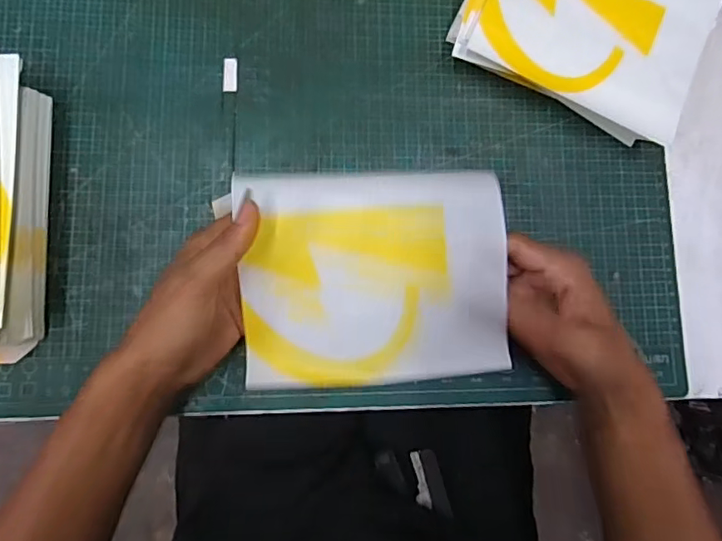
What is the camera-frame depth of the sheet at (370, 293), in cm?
34.5
